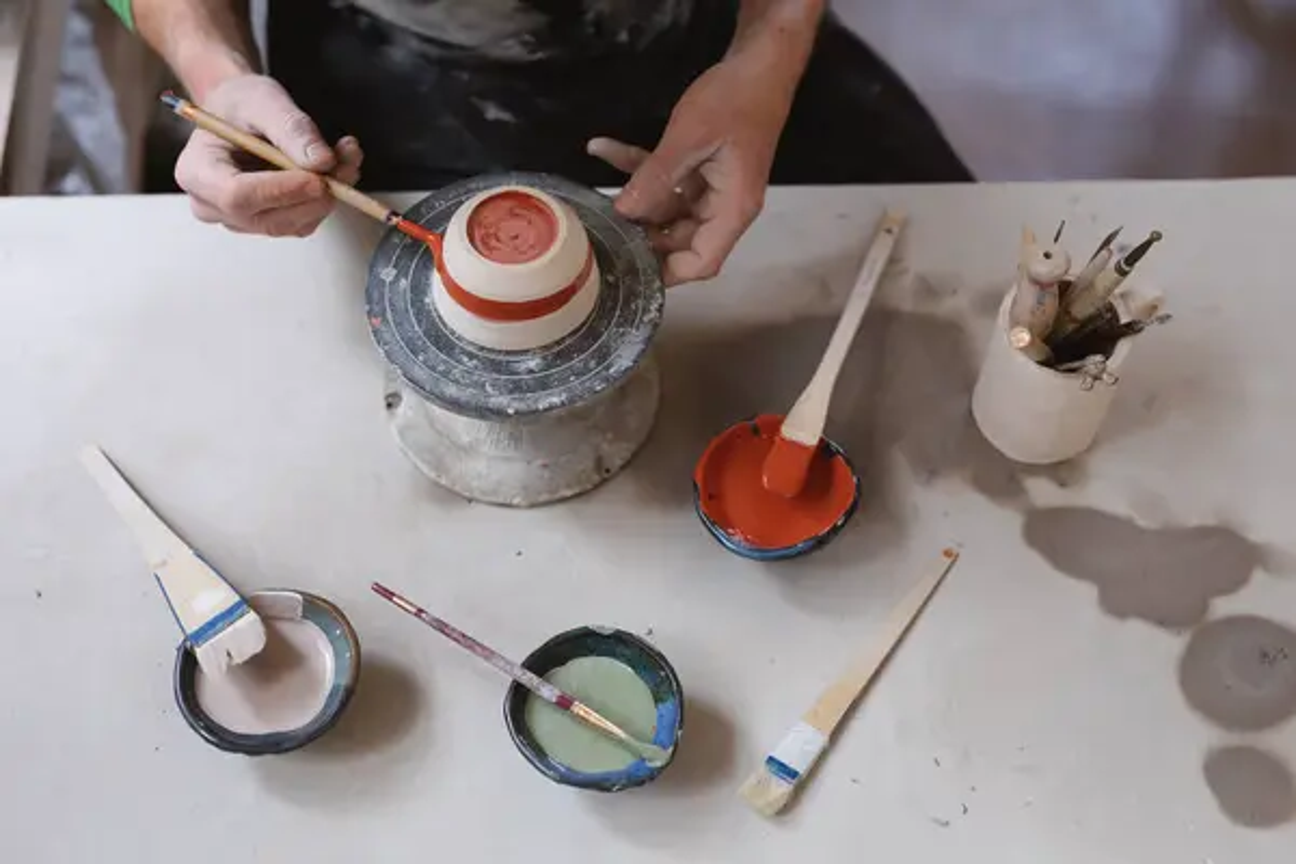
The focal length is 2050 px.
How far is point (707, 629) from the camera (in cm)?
123.9
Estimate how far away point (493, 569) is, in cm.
126.0
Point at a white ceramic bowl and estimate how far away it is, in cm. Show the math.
Location: (515, 271)
Edge pixels: (484, 346), (545, 195)
Apparent size = √((545 − 484)² + (346 − 195)²) = 163 px
Physical size ≈ 9.5 cm
Depth = focal length × physical size ÷ apparent size = 2050 × 9.5 ÷ 163 = 119.5 cm
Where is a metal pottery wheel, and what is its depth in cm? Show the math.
Location: (525, 389)
Edge pixels: (370, 320), (655, 402)
Apparent size = √((655 − 370)² + (402 − 320)²) = 297 px
Physical size ≈ 18.1 cm
Depth = focal length × physical size ÷ apparent size = 2050 × 18.1 ÷ 297 = 124.9 cm
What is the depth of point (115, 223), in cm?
139.8
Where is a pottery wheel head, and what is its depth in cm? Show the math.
Location: (528, 368)
Edge pixels: (370, 322), (662, 301)
Apparent size = √((662 − 370)² + (322 − 301)²) = 293 px
Physical size ≈ 17.4 cm
Depth = focal length × physical size ÷ apparent size = 2050 × 17.4 ÷ 293 = 121.7 cm
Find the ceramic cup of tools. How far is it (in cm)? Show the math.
Location: (1042, 398)
Edge pixels: (973, 400), (1115, 396)
Apparent size = √((1115 − 973)² + (400 − 396)²) = 142 px
Physical size ≈ 8.8 cm
Depth = focal length × physical size ÷ apparent size = 2050 × 8.8 ÷ 142 = 127.0 cm
